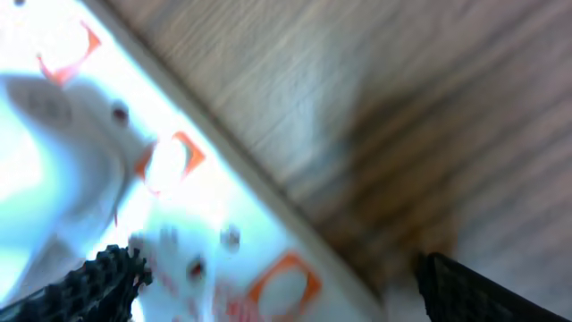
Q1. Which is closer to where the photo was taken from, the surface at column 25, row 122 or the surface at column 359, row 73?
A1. the surface at column 25, row 122

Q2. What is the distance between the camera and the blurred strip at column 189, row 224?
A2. 9.4 centimeters

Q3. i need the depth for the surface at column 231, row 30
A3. 10.8 centimeters

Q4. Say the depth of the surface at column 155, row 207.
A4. 9.5 centimeters

